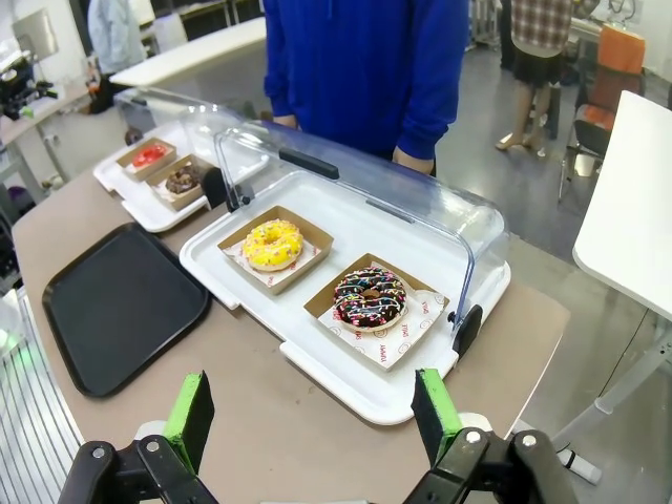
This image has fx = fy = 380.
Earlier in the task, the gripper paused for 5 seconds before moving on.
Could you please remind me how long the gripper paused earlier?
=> 5 seconds.
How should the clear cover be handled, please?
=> Please lift it gently by its black handle to avoid scratching or cracking the clear plastic.
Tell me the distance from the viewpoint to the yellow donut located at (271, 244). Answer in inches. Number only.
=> 22.4
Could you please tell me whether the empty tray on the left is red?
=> No, the empty tray on the left is black.
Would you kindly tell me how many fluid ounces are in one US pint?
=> There are 16 US fluid ounces in one US pint.
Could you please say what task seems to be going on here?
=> Picking or serving donuts, it seems.
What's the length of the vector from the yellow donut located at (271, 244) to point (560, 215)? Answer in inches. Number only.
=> 76.9
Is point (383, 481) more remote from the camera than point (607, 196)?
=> no
